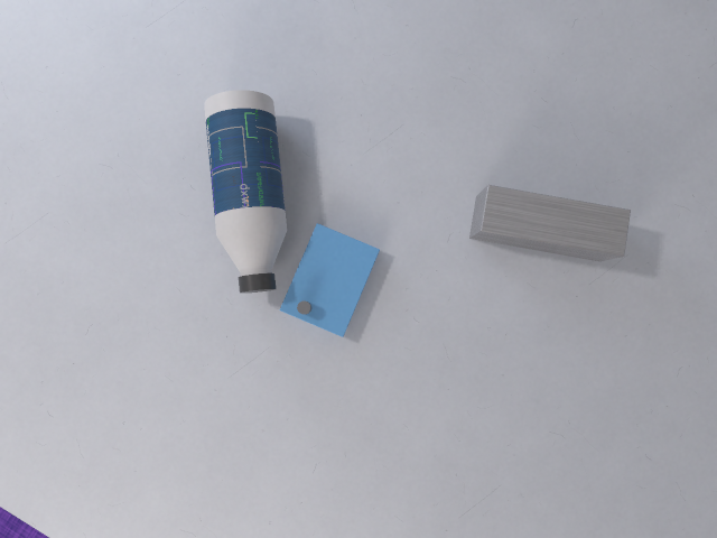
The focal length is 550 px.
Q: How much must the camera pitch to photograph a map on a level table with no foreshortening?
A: 5°
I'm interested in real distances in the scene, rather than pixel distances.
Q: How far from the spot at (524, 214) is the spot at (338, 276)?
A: 16 centimetres
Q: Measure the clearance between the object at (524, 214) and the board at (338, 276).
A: 8 centimetres
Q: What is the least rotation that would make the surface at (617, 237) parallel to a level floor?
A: 0°
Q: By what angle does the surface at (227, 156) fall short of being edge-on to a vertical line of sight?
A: 73°
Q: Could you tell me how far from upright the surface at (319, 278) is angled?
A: 90°
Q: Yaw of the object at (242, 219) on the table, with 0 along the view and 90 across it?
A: 10°
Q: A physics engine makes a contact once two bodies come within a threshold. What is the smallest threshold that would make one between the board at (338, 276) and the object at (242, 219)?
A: 1 centimetre
